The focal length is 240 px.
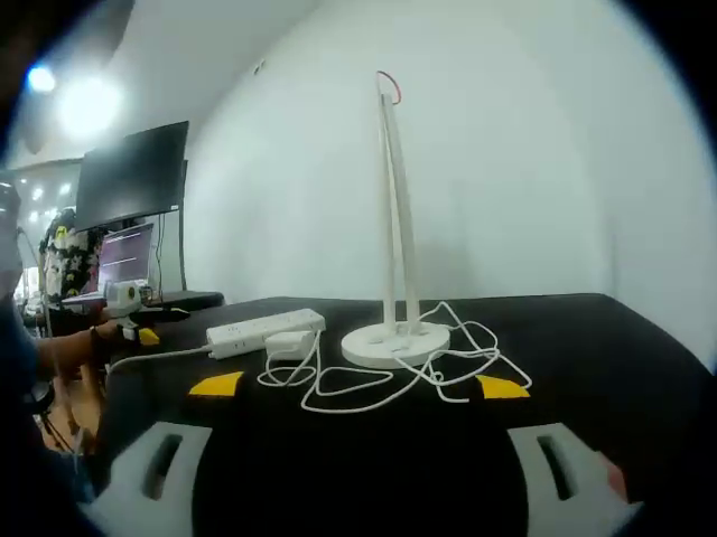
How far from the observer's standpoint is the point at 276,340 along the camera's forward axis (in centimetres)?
27.0

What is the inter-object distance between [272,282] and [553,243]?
40.95 inches

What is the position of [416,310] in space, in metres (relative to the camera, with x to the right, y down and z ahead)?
(0.074, 0.053, 0.307)

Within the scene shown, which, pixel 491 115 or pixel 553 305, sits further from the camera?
pixel 491 115

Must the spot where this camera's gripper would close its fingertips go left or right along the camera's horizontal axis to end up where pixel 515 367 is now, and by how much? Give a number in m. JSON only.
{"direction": "right", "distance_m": 0.138}

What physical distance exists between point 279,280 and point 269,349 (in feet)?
2.48

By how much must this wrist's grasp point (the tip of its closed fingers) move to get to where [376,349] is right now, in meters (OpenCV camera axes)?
(0.008, 0.037, 0.137)

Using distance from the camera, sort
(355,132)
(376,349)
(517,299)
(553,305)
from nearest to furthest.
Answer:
1. (376,349)
2. (553,305)
3. (517,299)
4. (355,132)

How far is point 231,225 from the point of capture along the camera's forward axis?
4.074 ft

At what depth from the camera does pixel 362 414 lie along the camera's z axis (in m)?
0.16

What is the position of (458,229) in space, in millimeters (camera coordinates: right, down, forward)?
(241, -100, 540)

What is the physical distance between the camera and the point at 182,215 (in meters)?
2.08

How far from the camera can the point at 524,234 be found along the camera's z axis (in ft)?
1.45

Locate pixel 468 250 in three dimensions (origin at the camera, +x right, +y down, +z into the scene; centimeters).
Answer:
(26.2, -5.0, 53.0)

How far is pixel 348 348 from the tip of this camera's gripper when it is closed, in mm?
158

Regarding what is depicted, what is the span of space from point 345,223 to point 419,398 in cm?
63.9

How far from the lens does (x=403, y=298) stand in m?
0.65

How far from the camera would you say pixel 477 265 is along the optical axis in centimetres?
52.0

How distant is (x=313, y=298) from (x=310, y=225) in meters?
0.27

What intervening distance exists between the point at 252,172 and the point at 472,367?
1256mm

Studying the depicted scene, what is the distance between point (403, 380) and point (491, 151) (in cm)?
54.8

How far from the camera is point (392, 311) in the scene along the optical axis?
1.010 feet

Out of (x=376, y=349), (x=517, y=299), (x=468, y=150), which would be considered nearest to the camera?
(x=376, y=349)

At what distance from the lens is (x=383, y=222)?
0.30m

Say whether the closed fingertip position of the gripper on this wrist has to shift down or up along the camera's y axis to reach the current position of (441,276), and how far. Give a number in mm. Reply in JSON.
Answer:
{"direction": "up", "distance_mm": 39}

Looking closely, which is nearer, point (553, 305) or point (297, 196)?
point (553, 305)

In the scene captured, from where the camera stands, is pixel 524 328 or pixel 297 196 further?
pixel 297 196
